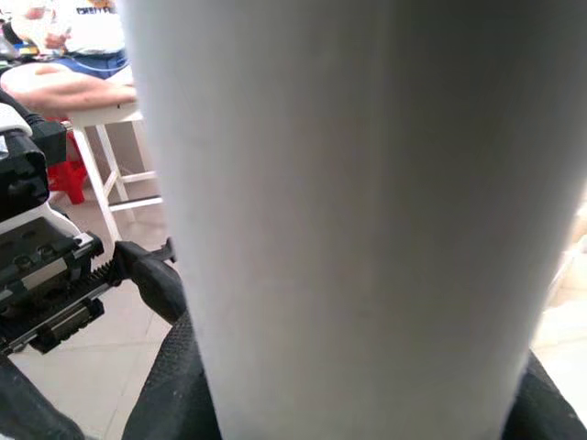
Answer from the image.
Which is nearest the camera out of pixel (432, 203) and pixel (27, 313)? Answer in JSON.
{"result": "pixel (432, 203)"}

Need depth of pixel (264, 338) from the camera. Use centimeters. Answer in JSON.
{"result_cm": 6.0}

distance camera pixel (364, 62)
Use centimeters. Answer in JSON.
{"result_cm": 4.2}

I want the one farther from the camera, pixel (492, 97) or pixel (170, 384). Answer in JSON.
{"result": "pixel (170, 384)"}

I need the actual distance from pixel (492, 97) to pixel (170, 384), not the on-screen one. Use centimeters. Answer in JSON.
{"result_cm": 6.5}

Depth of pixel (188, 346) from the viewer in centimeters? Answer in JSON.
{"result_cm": 6.9}

